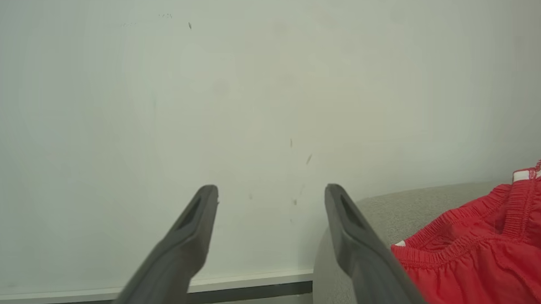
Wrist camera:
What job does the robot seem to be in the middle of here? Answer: It seems to be handling clothing, perhaps getting ready to pick some up.
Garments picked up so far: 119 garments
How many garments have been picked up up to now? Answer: So far, 119 garments have been picked up.
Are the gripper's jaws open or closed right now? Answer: The gripper is open.
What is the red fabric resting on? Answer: A grey upholstered surface
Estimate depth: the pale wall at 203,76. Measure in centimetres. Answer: approx. 45.8 centimetres
